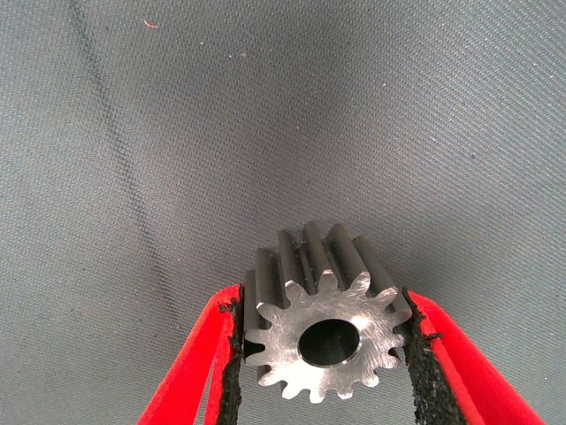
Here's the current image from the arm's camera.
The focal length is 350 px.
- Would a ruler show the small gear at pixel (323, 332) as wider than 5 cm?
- no
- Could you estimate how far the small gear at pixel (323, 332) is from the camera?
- 8.9 cm
